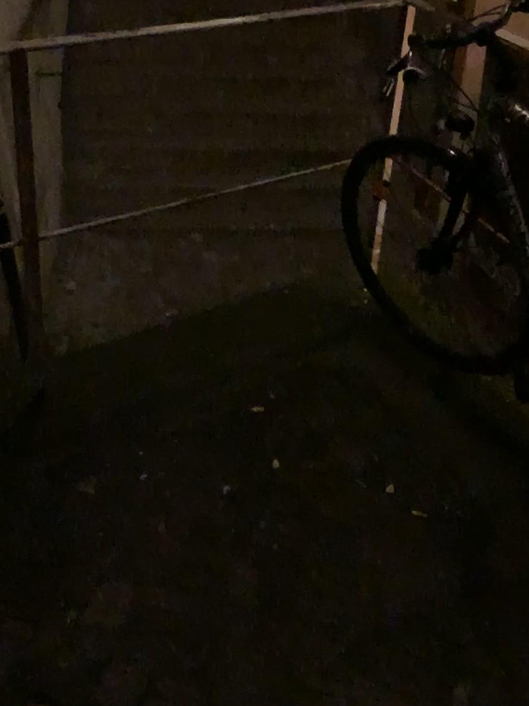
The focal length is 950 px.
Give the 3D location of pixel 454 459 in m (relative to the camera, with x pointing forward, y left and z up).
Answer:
(2.35, -0.46, -0.26)

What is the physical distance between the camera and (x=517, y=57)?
7.16 feet

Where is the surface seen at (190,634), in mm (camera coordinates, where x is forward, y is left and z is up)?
(1840, 138, -526)

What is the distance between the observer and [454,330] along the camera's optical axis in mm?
2648

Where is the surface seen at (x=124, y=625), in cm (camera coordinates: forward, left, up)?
(185, 27, -51)

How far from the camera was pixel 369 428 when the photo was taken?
7.96 feet

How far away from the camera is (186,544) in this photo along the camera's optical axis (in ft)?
6.69

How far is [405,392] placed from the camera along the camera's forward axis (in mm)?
2582

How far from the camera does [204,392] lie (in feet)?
8.27

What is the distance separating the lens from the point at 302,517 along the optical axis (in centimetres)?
213

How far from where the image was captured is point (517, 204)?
226cm

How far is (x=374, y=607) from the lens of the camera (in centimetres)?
193
